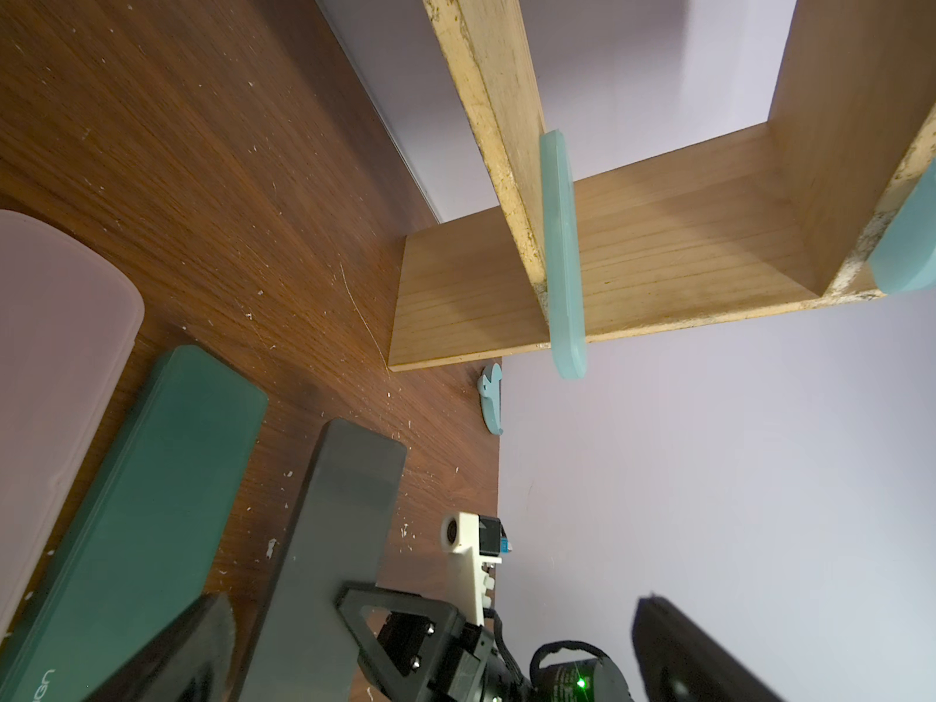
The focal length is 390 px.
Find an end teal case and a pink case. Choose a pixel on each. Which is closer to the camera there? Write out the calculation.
End teal case: pixel (130, 566), depth ≈ 20.3 cm
Pink case: pixel (9, 332), depth ≈ 17.8 cm
Compare the depths: 17.8 < 20.3
Answer: pink case
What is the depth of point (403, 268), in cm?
54.4
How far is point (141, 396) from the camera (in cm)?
22.7
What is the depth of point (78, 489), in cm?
20.6
